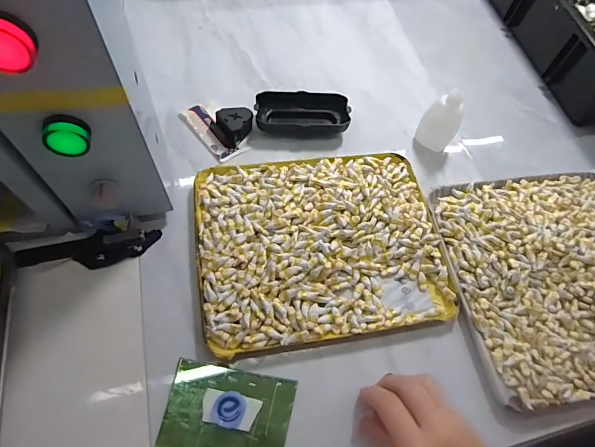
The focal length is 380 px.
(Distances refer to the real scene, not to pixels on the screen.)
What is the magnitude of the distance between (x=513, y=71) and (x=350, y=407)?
20.17 inches

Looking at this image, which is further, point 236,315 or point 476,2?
point 476,2

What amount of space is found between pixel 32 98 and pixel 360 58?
418mm

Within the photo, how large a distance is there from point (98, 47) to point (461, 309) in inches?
14.12

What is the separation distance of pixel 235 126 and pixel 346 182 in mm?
142

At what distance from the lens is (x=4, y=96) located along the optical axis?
0.238 meters

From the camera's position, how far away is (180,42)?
516 millimetres

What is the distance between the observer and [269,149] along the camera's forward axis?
1.486 feet

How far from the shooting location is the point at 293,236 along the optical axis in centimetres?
37.3

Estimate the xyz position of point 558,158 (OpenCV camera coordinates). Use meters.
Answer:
(0.323, -0.080, 0.458)

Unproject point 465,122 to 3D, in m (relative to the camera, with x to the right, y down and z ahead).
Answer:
(0.220, -0.131, 0.491)

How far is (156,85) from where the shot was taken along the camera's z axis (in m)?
0.481

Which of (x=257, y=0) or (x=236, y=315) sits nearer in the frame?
(x=236, y=315)

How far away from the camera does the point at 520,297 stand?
367mm

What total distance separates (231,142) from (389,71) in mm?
250

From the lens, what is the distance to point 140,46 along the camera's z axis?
1.651 ft

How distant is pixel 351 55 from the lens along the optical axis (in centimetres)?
54.0

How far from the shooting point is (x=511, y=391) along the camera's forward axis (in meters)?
0.330

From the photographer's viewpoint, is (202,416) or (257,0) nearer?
(202,416)

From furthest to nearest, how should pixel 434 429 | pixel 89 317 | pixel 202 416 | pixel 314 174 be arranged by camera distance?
pixel 314 174, pixel 89 317, pixel 202 416, pixel 434 429

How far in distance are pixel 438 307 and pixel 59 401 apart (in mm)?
354

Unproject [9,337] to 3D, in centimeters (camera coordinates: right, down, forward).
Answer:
(-23.4, 9.3, 31.2)

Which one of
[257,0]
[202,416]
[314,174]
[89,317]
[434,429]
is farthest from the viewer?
[257,0]
